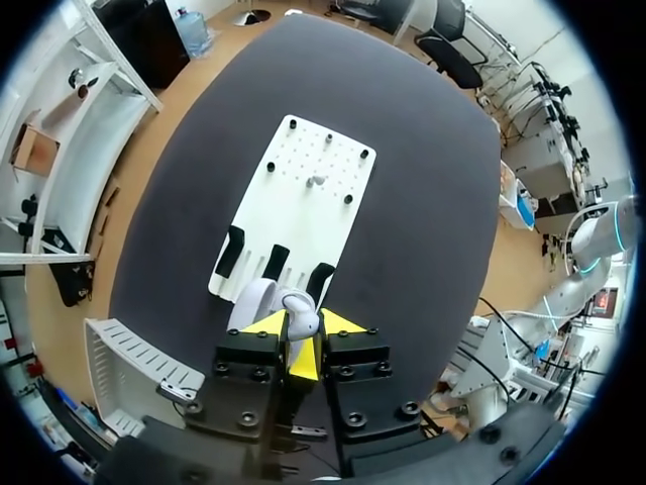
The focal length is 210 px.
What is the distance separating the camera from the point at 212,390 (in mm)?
54

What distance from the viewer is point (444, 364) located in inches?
12.44

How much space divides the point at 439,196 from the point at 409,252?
125mm

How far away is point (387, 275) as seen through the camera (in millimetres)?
313

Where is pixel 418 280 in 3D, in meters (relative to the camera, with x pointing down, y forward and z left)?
(0.074, 0.319, -0.180)

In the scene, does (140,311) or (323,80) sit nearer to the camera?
(140,311)

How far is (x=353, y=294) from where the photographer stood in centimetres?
30.5

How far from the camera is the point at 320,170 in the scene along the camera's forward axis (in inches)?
12.09

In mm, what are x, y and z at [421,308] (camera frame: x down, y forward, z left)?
(125, 317, -190)

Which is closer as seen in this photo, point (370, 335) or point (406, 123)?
point (370, 335)

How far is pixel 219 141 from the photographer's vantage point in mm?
299

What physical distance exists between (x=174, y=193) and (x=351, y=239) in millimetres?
288

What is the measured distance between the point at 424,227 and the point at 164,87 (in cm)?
176.9

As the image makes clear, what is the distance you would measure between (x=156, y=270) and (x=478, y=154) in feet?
2.28

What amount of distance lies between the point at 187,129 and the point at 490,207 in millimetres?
636

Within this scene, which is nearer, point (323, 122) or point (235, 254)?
point (235, 254)

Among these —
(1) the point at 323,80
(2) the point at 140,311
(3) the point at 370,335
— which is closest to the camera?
(3) the point at 370,335

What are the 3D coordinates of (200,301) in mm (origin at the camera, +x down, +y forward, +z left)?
(99, 280, 165)

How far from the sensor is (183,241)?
0.931 feet

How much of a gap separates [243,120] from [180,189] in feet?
0.50

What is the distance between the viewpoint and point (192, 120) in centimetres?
29.7

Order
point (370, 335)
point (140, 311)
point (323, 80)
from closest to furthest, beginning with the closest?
point (370, 335) → point (140, 311) → point (323, 80)

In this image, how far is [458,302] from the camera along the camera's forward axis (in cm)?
32.7
